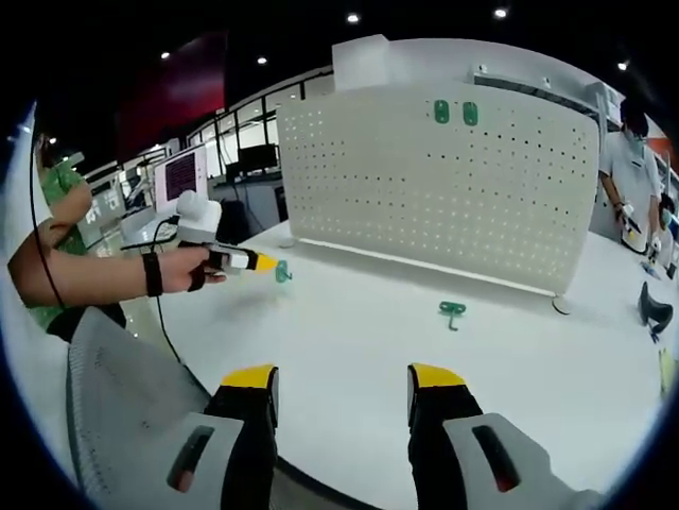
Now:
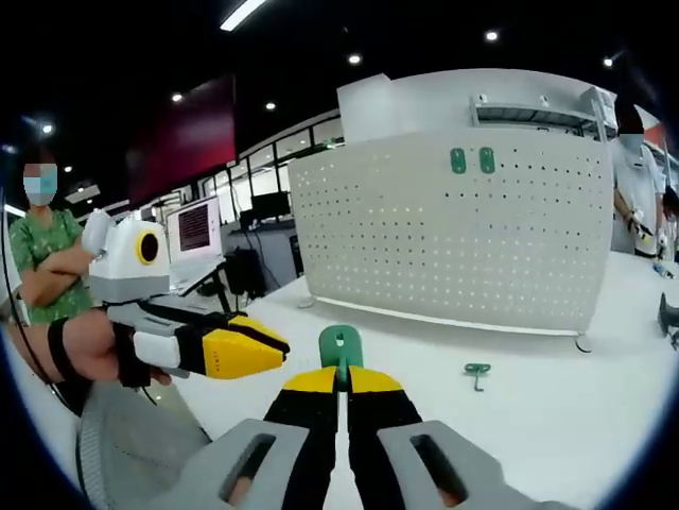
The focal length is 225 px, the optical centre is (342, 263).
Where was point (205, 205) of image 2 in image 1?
[192, 154]
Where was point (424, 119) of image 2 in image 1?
[420, 81]
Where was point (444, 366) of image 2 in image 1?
[419, 303]
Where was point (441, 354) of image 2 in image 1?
[418, 293]
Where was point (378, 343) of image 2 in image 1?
[357, 280]
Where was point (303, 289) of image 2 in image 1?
[286, 231]
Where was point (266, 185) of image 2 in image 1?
[254, 138]
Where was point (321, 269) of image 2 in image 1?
[304, 210]
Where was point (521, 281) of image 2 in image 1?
[499, 231]
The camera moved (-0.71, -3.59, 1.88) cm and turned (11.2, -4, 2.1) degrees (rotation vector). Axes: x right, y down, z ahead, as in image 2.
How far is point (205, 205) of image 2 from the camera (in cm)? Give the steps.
In image 1: (192, 154)
Lens distortion: too large to triangulate
Depth: about 70.8 cm
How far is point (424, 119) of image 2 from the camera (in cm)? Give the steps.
In image 1: (420, 81)
Lens distortion: too large to triangulate
Depth: about 218.4 cm
